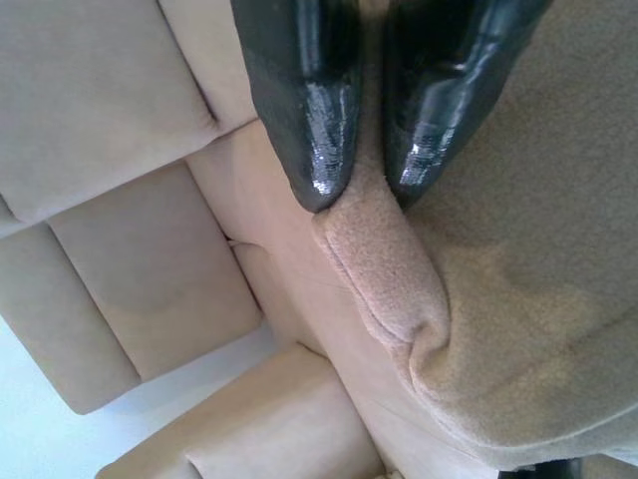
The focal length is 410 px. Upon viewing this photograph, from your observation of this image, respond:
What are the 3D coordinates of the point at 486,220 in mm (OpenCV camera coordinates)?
(41, -4, 99)

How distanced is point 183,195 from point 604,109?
1099 millimetres

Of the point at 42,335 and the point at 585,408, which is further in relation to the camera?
the point at 42,335

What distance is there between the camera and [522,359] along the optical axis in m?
0.099

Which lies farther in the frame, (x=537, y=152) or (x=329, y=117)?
(x=537, y=152)

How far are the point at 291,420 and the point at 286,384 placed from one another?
0.073m

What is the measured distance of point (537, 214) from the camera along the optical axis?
0.097 metres

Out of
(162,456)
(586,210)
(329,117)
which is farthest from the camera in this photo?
(162,456)

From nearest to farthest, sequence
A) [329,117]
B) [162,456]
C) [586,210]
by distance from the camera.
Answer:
[329,117], [586,210], [162,456]

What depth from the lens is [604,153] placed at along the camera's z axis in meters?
0.089

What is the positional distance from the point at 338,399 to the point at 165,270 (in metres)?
0.616

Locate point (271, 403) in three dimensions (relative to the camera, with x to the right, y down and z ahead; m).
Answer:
(-0.102, 0.359, 0.860)

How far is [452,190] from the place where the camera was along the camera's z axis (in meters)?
0.099

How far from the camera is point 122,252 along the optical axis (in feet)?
3.531

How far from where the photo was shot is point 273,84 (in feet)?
0.213

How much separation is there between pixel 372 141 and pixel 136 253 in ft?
3.719

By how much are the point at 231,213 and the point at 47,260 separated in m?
0.542

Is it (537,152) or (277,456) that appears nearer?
(537,152)

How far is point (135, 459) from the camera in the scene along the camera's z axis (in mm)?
865

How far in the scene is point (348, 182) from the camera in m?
0.084

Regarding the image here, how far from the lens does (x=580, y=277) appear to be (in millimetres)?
96

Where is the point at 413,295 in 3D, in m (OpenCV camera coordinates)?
(0.022, 0.014, 0.093)
